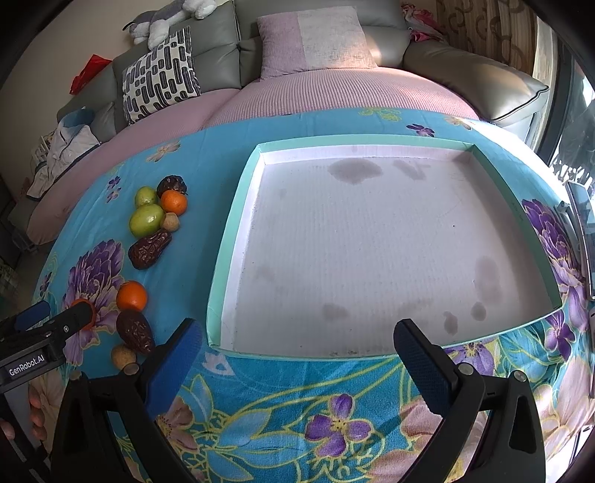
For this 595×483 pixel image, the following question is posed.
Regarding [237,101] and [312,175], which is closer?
[312,175]

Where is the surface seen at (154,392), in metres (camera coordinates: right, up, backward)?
(-0.047, -0.046, -0.055)

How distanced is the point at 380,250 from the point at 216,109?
2.385 ft

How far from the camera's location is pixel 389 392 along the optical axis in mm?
120

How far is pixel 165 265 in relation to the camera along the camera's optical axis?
0.21 m

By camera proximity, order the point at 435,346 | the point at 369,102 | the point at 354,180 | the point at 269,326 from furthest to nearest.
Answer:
the point at 369,102, the point at 354,180, the point at 269,326, the point at 435,346

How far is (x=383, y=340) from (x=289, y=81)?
26.64 inches

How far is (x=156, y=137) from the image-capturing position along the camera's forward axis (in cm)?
49.1

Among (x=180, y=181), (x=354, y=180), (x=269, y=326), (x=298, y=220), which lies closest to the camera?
(x=269, y=326)

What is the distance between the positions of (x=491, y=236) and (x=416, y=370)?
18.3 cm

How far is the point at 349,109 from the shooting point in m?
0.35

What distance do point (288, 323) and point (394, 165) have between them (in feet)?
0.70

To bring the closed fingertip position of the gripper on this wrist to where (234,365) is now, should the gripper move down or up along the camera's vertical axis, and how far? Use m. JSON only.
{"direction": "down", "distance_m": 0.043}

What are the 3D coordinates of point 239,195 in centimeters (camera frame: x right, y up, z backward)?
(-5.4, 5.7, -20.7)

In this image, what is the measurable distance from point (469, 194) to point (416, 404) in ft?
0.73

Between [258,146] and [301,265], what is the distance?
0.524 feet

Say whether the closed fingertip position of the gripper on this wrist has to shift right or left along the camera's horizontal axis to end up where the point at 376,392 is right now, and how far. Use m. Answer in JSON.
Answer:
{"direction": "right", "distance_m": 0.051}

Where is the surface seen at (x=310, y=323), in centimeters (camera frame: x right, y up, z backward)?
(1.0, -4.8, -15.8)

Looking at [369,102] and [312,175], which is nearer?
[312,175]

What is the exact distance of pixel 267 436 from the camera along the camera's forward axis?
0.371 ft

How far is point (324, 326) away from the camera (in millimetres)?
155

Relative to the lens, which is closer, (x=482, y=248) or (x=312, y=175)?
(x=482, y=248)

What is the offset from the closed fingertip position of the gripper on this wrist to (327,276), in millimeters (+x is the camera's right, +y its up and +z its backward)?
(23, 20, -46)

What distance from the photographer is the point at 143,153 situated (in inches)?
16.00

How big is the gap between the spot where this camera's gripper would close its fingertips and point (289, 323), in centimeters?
3.4

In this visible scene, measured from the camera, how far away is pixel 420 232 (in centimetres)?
18.3

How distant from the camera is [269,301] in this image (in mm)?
171
